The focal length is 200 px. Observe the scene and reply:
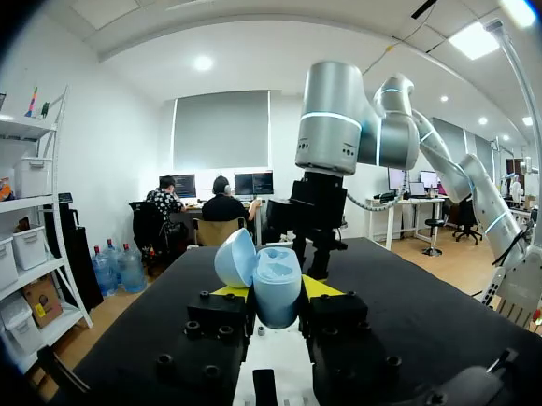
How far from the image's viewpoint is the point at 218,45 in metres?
1.568

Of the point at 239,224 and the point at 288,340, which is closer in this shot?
the point at 288,340

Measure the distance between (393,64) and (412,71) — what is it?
0.335m

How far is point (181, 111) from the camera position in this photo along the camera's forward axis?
2688 millimetres

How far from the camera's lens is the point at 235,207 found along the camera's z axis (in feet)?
5.821

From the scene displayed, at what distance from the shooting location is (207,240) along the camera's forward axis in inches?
64.70

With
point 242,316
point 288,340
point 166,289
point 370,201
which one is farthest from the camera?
point 370,201

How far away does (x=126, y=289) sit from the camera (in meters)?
1.419

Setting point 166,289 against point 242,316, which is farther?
point 166,289

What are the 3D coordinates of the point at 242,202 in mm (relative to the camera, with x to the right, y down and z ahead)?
(-372, -12, 2554)

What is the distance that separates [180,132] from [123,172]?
3.724 ft

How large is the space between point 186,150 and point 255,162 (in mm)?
1083

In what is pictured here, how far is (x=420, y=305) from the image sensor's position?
245 mm

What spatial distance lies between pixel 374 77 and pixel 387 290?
288.6 centimetres

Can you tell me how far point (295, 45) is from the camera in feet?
5.416

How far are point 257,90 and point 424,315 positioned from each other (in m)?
3.238

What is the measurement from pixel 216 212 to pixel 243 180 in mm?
1007

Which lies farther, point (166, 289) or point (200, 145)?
point (200, 145)

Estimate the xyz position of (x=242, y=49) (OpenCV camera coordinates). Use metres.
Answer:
(-0.337, -1.733, 1.717)

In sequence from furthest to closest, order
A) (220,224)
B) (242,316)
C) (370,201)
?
(370,201) → (220,224) → (242,316)

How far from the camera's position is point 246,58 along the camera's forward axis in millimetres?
1882

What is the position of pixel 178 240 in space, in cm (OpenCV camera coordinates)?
(-105.1, 42.5, 204.7)

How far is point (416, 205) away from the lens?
2.738 m
